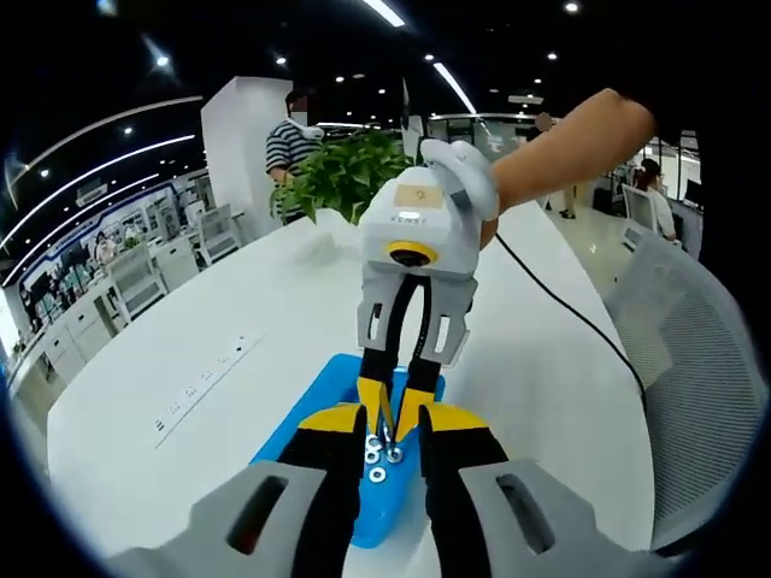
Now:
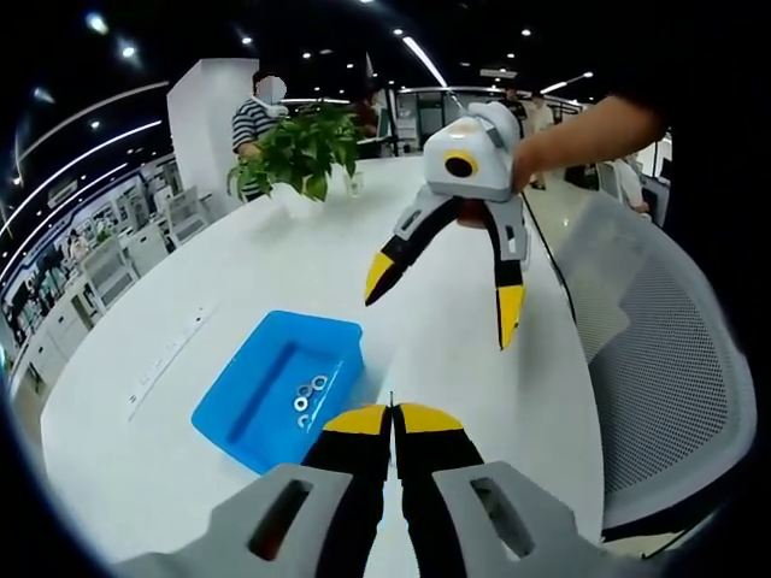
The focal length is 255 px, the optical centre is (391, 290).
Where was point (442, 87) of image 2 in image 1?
[471, 114]
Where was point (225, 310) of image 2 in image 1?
[270, 341]
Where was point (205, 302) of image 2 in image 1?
[245, 331]
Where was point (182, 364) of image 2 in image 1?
[221, 397]
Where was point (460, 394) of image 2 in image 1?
[535, 441]
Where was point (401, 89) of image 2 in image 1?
[432, 116]
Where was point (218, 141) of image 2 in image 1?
[252, 161]
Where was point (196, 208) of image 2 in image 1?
[229, 226]
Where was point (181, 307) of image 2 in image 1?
[217, 332]
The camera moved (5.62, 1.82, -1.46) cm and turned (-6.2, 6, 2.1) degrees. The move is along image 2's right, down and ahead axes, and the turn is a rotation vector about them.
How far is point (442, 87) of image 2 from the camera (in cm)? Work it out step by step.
Match in image 1: (471, 114)
Lens distortion: too large to triangulate
Depth by eye ≈ 433.0 cm
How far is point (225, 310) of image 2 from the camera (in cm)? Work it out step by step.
Match in image 1: (270, 341)
Lens distortion: too large to triangulate
Depth by eye ≈ 37.9 cm
